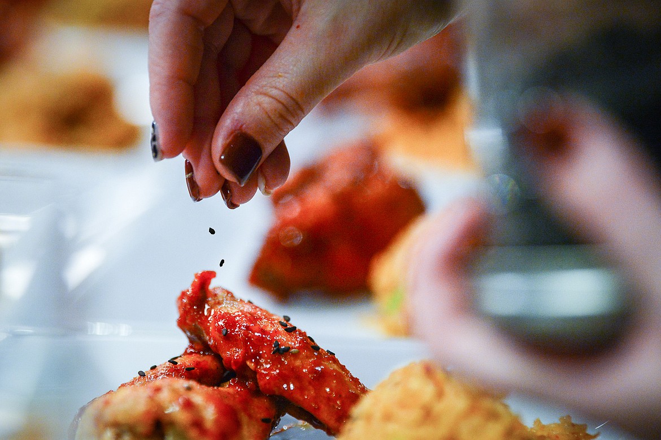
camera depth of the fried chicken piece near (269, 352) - 0.243 m
